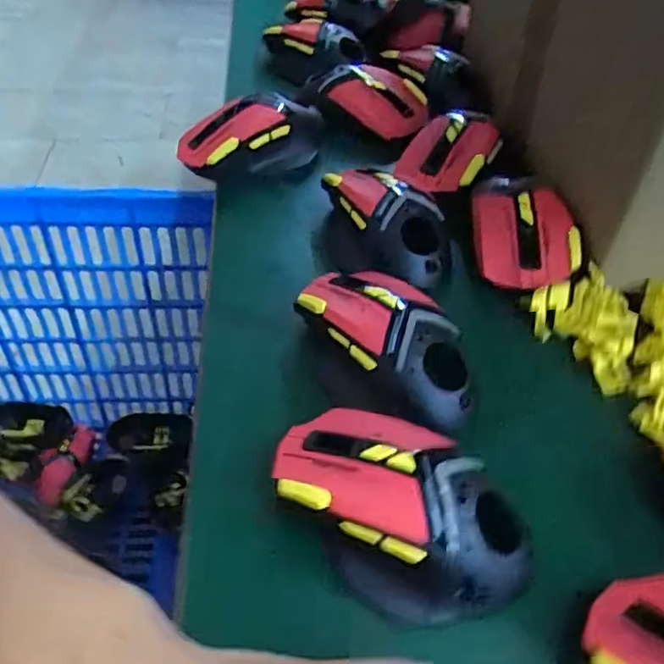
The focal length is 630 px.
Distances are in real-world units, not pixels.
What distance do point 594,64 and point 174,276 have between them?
47.7cm

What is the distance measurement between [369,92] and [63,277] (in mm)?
411

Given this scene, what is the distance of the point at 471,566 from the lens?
253 millimetres

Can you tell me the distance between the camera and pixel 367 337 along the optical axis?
320 mm

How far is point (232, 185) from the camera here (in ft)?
1.52

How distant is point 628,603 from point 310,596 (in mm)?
130

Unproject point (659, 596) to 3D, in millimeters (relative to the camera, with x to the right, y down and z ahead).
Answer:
(130, 105, 250)

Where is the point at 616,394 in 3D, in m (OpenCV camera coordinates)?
(0.158, 0.035, 0.350)

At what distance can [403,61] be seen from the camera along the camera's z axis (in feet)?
1.82

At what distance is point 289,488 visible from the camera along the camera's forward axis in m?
0.27

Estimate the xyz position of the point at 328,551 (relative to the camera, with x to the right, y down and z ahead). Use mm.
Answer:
(-2, 99, 283)

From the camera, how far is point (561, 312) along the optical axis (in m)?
0.37

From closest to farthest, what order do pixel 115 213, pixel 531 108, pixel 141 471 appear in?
pixel 531 108, pixel 115 213, pixel 141 471

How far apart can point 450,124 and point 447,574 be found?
0.34m

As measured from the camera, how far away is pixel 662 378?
0.33 metres

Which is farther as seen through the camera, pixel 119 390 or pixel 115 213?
pixel 119 390

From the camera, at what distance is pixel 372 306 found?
0.33 m

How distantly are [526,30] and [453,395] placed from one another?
31.2 centimetres

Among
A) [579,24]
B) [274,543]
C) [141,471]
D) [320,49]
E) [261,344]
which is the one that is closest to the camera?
[274,543]

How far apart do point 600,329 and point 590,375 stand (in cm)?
2.7

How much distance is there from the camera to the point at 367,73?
527 mm

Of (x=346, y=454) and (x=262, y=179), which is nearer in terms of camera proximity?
(x=346, y=454)

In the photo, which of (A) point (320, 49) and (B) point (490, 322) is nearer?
(B) point (490, 322)
